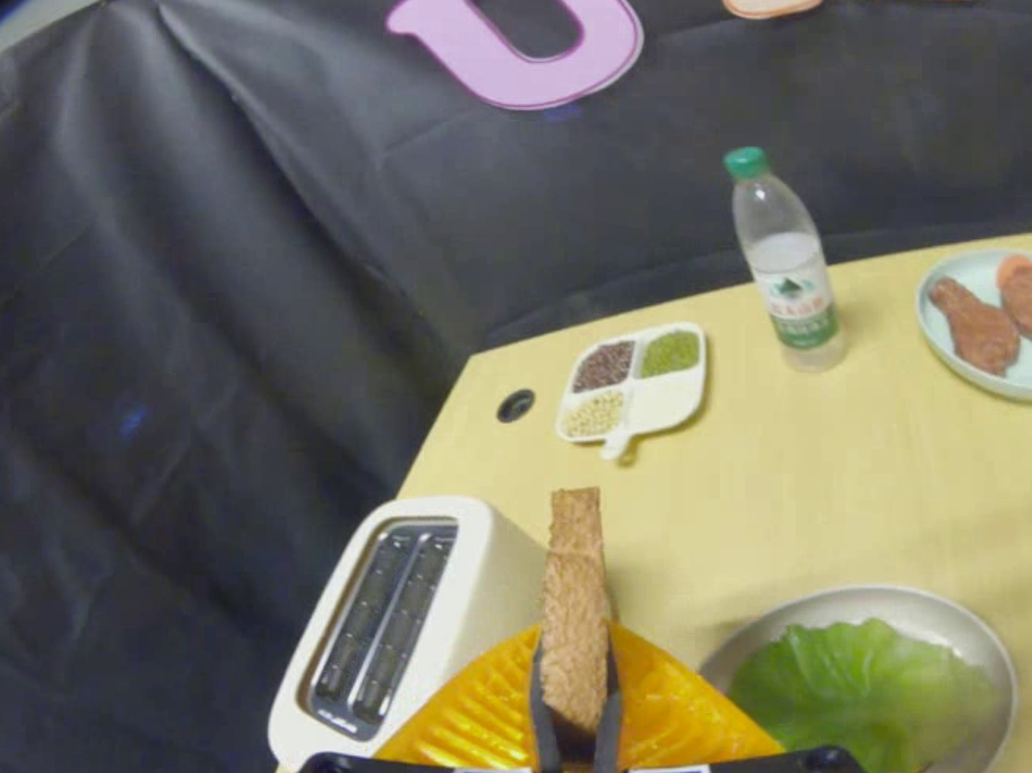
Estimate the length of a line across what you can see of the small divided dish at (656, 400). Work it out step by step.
True size ≈ 17.7 cm
Opposite edges: (556, 426), (707, 347)
Size in the image = √((707 − 556)² + (426 − 347)²) = 170 px
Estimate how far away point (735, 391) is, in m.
0.459
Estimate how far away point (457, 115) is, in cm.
48.8
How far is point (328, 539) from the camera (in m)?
0.679
